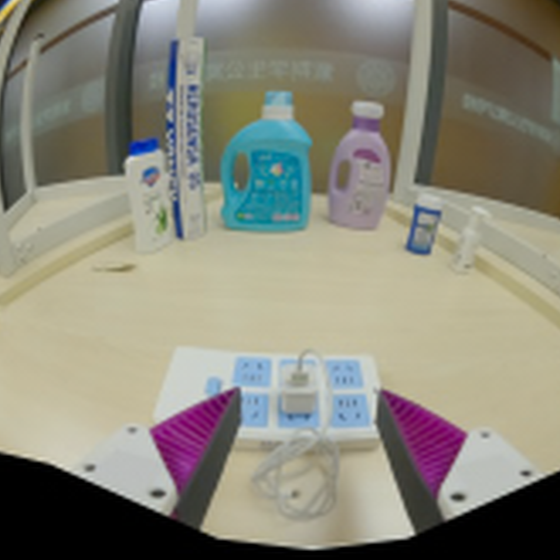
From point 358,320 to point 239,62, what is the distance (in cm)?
81.5

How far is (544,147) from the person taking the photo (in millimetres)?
697

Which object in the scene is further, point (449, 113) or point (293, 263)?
point (449, 113)

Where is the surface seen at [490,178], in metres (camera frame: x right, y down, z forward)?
(0.743, -0.373, 0.822)

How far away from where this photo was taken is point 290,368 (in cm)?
26.9

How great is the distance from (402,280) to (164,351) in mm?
369

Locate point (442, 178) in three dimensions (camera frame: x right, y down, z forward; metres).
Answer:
(0.544, -0.350, 0.857)

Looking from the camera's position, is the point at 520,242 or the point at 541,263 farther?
the point at 520,242

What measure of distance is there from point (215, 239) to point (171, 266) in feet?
0.393

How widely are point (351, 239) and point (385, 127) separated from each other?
0.473 metres

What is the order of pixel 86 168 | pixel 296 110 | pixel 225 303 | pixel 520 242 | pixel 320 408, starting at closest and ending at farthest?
pixel 320 408
pixel 225 303
pixel 520 242
pixel 296 110
pixel 86 168

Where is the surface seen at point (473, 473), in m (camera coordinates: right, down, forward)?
(0.059, 0.063, 0.063)

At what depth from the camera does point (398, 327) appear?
360 mm

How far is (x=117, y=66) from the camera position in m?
0.635

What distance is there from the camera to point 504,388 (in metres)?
0.258

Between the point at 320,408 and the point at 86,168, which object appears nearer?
the point at 320,408

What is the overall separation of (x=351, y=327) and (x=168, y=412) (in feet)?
0.782

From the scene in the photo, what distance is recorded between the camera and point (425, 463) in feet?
0.281

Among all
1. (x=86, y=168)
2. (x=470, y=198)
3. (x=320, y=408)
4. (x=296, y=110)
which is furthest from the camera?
(x=86, y=168)

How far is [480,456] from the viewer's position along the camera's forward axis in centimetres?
7.1

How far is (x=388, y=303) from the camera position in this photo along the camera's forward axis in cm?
40.3

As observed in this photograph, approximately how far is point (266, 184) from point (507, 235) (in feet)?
1.631

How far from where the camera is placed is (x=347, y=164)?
1.838ft
